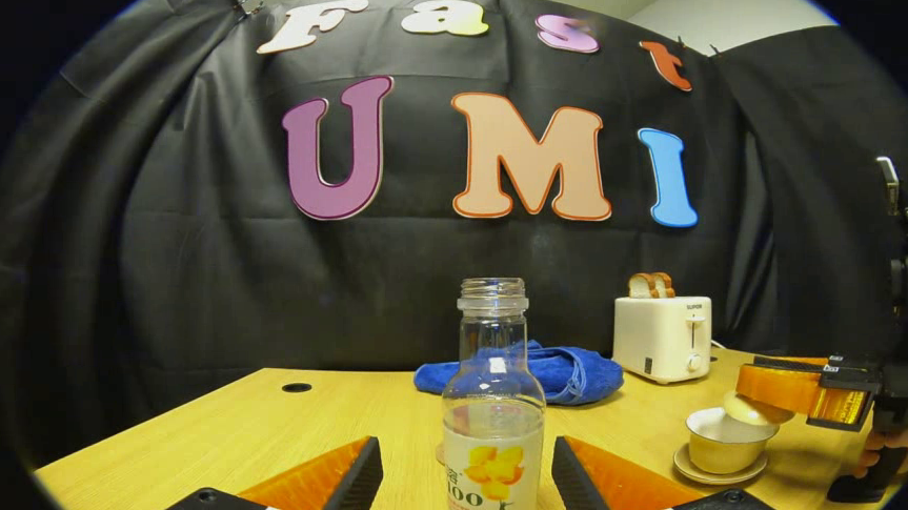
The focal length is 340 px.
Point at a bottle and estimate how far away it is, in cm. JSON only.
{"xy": [491, 394], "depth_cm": 16.1}
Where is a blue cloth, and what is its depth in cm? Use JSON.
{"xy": [580, 376], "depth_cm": 41.7}
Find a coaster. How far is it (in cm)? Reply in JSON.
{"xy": [710, 478], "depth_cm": 17.4}
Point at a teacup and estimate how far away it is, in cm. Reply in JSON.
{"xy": [729, 442], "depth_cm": 17.8}
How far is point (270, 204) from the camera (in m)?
0.561
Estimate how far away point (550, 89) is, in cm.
62.0
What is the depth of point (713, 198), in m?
0.667
